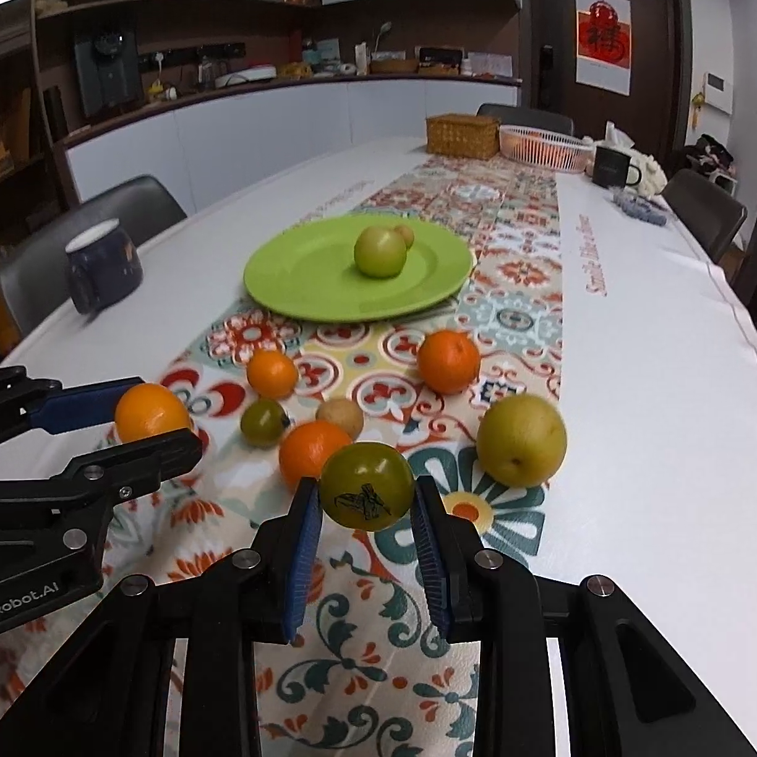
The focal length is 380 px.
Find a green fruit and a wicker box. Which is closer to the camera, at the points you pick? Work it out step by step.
Green fruit: pixel (365, 482), depth ≈ 10.3 cm
Wicker box: pixel (458, 136), depth ≈ 74.0 cm
Compare the depths: 10.3 < 74.0
Answer: green fruit
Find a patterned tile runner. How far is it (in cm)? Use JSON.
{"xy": [368, 686], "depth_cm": 12.6}
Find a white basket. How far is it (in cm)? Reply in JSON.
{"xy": [527, 145], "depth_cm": 71.4}
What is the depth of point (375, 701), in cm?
12.1
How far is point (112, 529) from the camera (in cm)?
18.1
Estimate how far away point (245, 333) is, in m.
0.30
